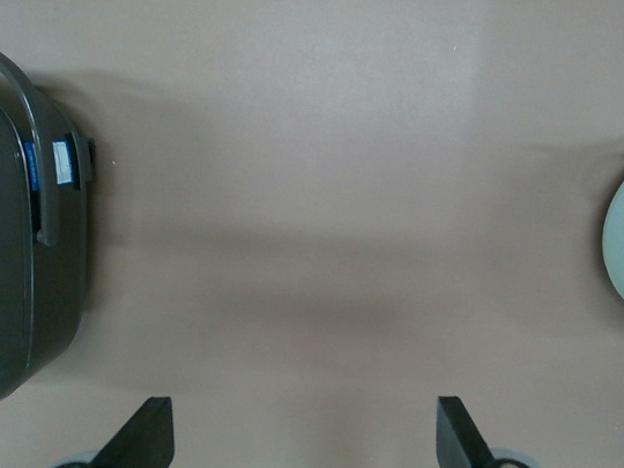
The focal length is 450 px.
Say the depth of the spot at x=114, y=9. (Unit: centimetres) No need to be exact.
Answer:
Its depth is about 54 centimetres.
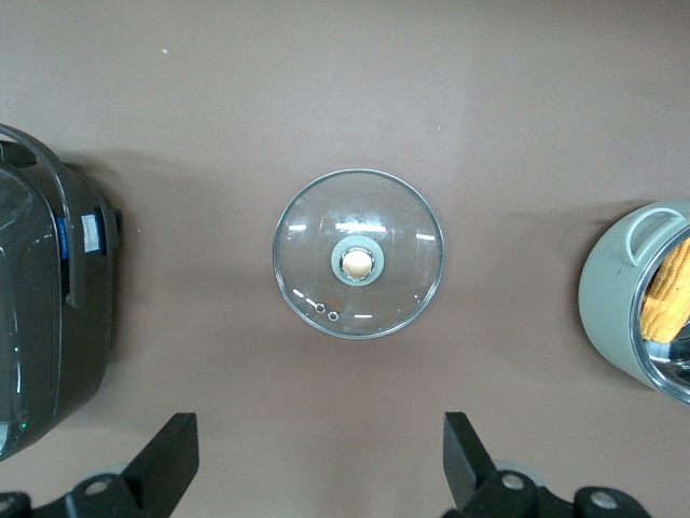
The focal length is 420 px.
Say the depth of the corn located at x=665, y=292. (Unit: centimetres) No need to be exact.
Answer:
Its depth is about 50 centimetres.
